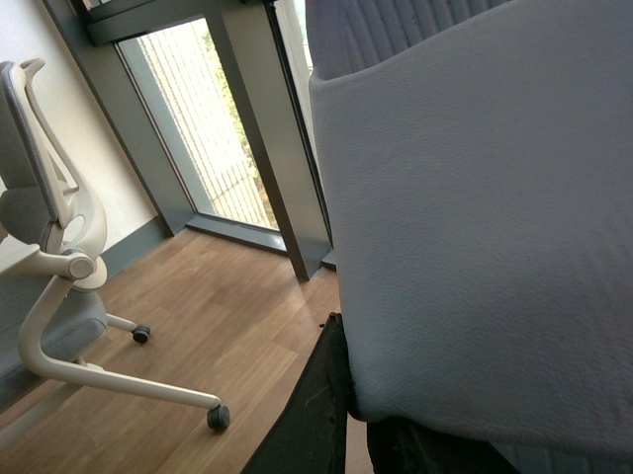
(1) How far off is the office chair located at (x=49, y=267) from whoever took this picture? In centimetres, please. No need to be exact. Return JSON.
Solution: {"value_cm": 60}
(2) What is the distance between the camera and the pale slipper located at (x=474, y=216)? In centimetres, please. No need to be exact. Return JSON.
Solution: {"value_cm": 7}
(3) Check if the wooden floor located at (x=217, y=325) is closer to camera than pixel (x=186, y=249). Return JSON.
Solution: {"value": true}
(4) What's the z-distance of pixel (x=190, y=341) from the camera? In centimetres, please. No need to be exact. Return JSON.
Solution: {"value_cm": 112}
(5) Pick the farther one: pixel (x=482, y=373) or pixel (x=216, y=338). Return JSON.
Solution: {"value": "pixel (x=216, y=338)"}
(6) hey which is further back, pixel (x=211, y=366) or pixel (x=489, y=420)
Return JSON.
Solution: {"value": "pixel (x=211, y=366)"}
